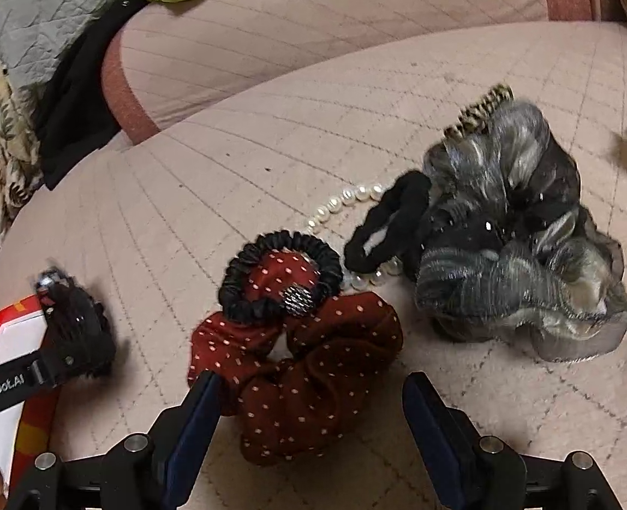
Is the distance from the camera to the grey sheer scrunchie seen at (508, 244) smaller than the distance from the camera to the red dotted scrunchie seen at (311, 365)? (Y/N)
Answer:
Y
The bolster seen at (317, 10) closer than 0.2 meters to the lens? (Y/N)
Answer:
N
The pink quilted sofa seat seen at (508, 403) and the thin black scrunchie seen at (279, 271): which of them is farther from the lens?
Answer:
The thin black scrunchie
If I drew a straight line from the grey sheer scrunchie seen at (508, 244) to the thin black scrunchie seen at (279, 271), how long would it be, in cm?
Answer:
9.2 centimeters
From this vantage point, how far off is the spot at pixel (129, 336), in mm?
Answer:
202 millimeters
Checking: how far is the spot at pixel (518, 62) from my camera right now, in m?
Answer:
0.223 meters
